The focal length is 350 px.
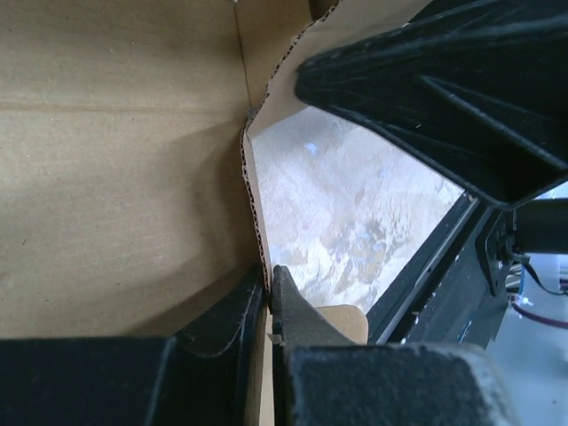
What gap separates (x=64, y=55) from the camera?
0.104 metres

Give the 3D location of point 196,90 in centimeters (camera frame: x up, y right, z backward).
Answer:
(4.9, -3.7, -13.5)

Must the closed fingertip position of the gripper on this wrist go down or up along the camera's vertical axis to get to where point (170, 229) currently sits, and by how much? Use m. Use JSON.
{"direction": "up", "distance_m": 0.019}

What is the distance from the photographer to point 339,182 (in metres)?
0.198

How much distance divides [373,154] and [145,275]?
15.8 cm

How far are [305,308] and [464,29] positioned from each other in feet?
0.257

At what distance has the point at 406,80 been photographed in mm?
96

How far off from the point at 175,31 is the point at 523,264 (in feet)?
1.436

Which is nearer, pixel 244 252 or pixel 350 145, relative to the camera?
pixel 244 252

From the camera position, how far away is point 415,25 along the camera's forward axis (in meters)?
0.089

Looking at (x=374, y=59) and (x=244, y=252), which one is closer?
(x=374, y=59)

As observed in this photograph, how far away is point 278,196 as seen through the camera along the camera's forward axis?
165 millimetres

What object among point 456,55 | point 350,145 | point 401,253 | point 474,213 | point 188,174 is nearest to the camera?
point 456,55

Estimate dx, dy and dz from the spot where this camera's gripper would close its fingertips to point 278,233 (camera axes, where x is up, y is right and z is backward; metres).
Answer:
(0.016, 0.003, -0.016)

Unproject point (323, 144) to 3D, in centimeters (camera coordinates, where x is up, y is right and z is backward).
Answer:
(3.9, 1.8, -18.9)

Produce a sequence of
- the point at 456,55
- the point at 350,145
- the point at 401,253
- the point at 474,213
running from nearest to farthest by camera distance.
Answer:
the point at 456,55 → the point at 350,145 → the point at 401,253 → the point at 474,213

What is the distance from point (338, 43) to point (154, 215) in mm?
85

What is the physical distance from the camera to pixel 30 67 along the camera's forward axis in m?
0.098

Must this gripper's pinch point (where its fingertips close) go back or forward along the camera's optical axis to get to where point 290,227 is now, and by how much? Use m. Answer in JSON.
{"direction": "forward", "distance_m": 0.021}

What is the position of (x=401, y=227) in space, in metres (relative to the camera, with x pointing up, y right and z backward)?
(-0.008, 0.080, -0.248)

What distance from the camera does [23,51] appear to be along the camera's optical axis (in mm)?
97

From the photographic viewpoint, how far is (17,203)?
0.313 feet

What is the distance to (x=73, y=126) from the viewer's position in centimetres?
10.5

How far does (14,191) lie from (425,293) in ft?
0.875

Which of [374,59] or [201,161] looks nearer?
[374,59]

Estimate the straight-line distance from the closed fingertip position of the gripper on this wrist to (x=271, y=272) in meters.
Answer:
0.007
